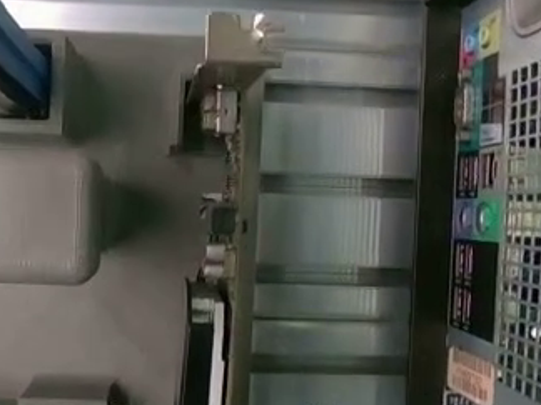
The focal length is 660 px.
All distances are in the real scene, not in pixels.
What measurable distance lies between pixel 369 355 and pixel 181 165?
118 millimetres

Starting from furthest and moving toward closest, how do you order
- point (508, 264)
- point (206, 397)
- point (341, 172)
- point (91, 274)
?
1. point (341, 172)
2. point (508, 264)
3. point (206, 397)
4. point (91, 274)

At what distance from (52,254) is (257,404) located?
0.177 metres

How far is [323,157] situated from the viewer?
0.295 m

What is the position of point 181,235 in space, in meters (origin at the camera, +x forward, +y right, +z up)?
(0.280, -0.039, -0.014)

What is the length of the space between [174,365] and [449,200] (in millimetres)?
135

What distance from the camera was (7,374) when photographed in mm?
267

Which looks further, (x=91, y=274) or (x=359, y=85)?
(x=359, y=85)

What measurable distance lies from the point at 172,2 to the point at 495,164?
0.147 m

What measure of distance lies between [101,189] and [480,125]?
0.556ft

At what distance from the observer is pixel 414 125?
0.300 meters

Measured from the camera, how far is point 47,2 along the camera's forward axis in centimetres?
27.8

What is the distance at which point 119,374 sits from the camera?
0.901ft

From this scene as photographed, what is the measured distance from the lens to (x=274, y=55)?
0.539 ft

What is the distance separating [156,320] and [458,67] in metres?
0.164

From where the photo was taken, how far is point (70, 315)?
0.272m

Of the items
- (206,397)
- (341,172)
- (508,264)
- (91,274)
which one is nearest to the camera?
(91,274)

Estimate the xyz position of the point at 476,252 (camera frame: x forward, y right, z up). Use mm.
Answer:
(263, 78, -20)

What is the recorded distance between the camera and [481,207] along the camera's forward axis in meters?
0.261

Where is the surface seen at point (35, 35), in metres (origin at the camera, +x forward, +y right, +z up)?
(0.232, -0.085, 0.060)

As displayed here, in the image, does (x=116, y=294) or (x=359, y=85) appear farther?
(x=359, y=85)

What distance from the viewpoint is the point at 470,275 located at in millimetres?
268

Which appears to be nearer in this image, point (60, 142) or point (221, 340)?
point (221, 340)
